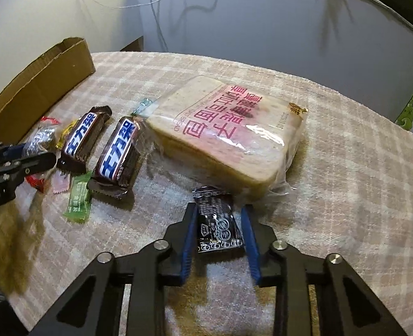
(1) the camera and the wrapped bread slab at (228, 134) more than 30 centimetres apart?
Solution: no
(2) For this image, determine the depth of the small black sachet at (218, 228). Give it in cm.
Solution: 11.3 centimetres
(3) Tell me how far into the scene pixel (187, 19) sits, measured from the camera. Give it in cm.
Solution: 52.8 centimetres
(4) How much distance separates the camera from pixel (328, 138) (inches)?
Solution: 6.1 inches
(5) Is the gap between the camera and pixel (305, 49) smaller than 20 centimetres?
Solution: no
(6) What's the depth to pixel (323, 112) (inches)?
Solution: 6.8 inches
